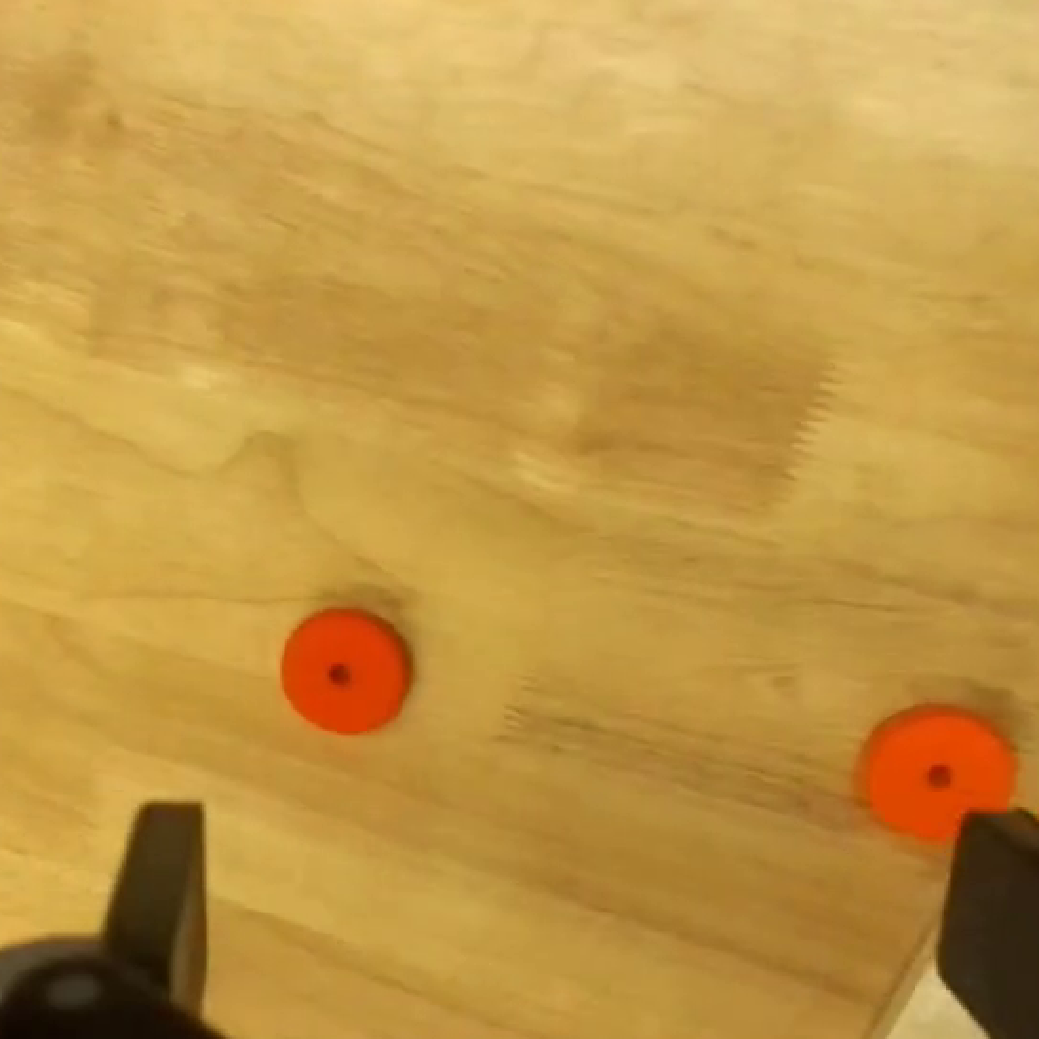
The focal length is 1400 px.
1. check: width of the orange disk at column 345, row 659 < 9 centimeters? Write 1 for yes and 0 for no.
1
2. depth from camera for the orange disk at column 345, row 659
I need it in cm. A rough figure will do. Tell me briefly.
Estimated at 39 centimeters.
